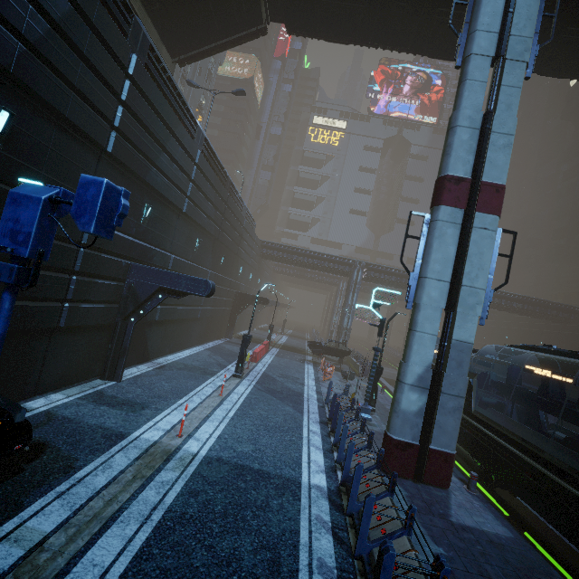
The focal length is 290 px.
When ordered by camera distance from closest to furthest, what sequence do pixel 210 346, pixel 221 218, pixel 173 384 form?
1. pixel 173 384
2. pixel 221 218
3. pixel 210 346

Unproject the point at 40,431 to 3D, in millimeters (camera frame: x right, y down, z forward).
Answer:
(-6491, 3711, 7539)

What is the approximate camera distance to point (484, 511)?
8555mm

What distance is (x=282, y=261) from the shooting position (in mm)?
37781

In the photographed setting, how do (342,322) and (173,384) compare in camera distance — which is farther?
(342,322)

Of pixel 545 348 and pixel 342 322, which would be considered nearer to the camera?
pixel 545 348

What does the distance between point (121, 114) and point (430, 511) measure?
15.6 meters

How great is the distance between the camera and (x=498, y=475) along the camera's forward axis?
9.38m

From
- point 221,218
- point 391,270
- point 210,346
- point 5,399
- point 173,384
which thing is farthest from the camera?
point 391,270

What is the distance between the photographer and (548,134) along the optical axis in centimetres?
6762

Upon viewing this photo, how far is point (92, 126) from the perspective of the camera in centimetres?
888

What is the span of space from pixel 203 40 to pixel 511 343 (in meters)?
53.2

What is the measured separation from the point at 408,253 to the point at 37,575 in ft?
265

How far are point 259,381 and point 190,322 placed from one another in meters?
7.08

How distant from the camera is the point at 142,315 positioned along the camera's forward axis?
12078 mm

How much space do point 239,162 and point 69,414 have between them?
68.5m

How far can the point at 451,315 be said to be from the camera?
9469 millimetres

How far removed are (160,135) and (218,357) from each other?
1394 centimetres

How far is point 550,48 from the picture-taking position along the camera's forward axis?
14.6 m

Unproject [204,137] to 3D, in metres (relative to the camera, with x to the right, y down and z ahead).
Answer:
(-5.00, -8.87, 16.94)

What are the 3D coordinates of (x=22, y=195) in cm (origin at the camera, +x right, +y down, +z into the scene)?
(-267, -94, 289)

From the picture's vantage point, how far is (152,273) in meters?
12.0

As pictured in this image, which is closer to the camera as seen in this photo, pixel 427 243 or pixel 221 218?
pixel 427 243
